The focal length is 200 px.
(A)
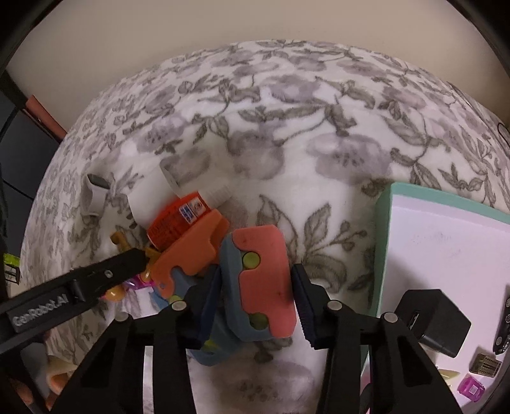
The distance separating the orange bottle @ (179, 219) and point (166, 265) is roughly 33 mm.
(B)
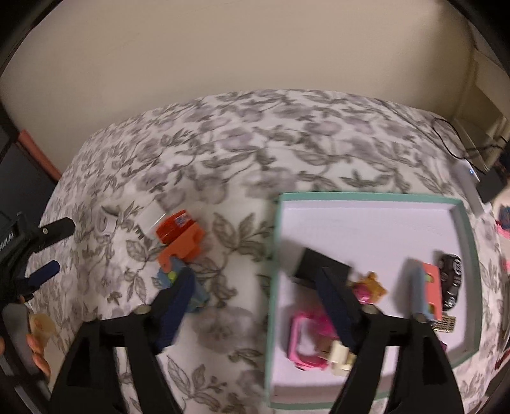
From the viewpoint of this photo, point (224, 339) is 179 mm away.
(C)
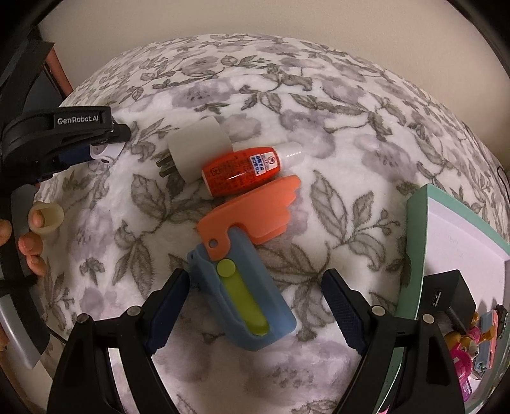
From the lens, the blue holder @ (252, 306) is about 95 mm away.
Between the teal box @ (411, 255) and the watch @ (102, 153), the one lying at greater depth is the watch.
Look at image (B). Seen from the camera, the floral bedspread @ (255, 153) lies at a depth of 286 mm.
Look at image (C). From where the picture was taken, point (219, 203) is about 134 mm away.
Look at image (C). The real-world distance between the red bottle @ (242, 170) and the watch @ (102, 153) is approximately 145 mm.
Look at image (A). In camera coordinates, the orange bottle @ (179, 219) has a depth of 133 mm.
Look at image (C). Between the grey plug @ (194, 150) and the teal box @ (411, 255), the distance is 168 mm.
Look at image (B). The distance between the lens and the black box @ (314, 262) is 162 mm.
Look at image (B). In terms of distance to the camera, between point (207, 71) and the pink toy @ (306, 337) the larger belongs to point (207, 71).
